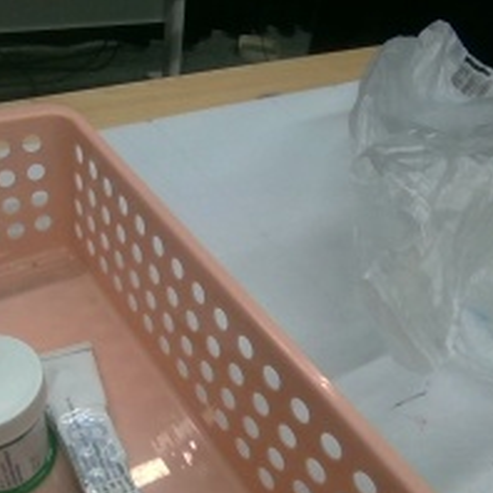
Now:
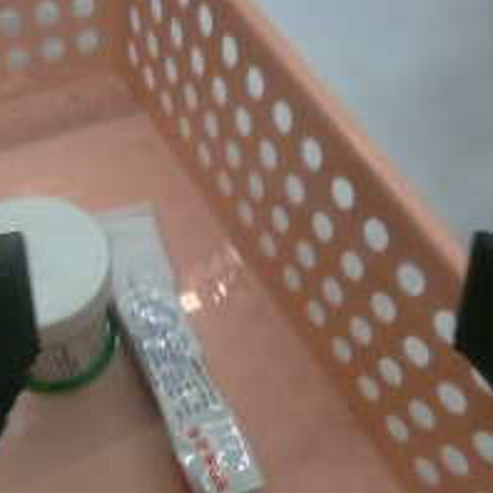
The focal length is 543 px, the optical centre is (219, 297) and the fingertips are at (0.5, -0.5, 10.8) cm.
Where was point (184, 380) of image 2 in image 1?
[110, 480]
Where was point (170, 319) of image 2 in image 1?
[100, 432]
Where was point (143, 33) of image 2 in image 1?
[84, 216]
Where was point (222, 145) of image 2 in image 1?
[143, 293]
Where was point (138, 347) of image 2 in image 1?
[72, 456]
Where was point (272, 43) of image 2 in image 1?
[164, 217]
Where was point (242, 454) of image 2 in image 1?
out of view
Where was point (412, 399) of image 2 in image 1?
out of view
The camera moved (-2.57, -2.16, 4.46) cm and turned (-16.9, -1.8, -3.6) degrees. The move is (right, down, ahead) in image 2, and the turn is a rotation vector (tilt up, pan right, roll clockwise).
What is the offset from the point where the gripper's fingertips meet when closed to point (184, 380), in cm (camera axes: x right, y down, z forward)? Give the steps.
In image 1: (110, 480)
Lens distortion: small
Corrected for the turn = (110, 480) rotated by (16.9, 1.8, 3.6) degrees = (127, 307)
Shift in y = 307 - 380 = -73 px
Pixels from centre = 307 - 297 = 10 px
Depth = (focal length * move down - pixels from centre * move ahead) / shift = (543 * (-2.16) - 10 * 4.46) / (-73) = (-1172.88 - 44.6) / (-73) = -1217.48 / (-73) = 16.7 cm
Right of the camera = (x - centre x) * depth / focal length = (184 - 219) * 16.7 / 543 = -1.1 cm
Down from the camera = (y - centre y) * depth / focal length = (380 - 297) * 16.7 / 543 = 2.6 cm
Offset = (right, down, depth) - fingertips = (-1.1, 2.6, 16.7) - (0.5, -0.5, 10.8) = (-1.6, 3.1, 5.9) cm
Between the fingers? no
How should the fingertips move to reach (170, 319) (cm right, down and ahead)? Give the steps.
In image 1: (100, 432)
Lens distortion: small
Corrected for the turn = (100, 432) rotated by (16.9, 1.8, 3.6) degrees = (118, 262)
Shift in y = 262 - 319 = -57 px
Pixels from centre = 262 - 297 = -35 px
Depth = (focal length * move down - pixels from centre * move ahead) / shift = (543 * (-2.16) - (-35) * 4.46) / (-57) = (-1172.88 - (-156.1)) / (-57) = -1016.78 / (-57) = 17.8 cm
Right of the camera = (x - centre x) * depth / focal length = (170 - 219) * 17.8 / 543 = -1.6 cm
Down from the camera = (y - centre y) * depth / focal length = (319 - 297) * 17.8 / 543 = 0.7 cm
Offset = (right, down, depth) - fingertips = (-1.6, 0.7, 17.8) - (0.5, -0.5, 10.8) = (-2.1, 1.2, 7.0) cm
Between the fingers? no
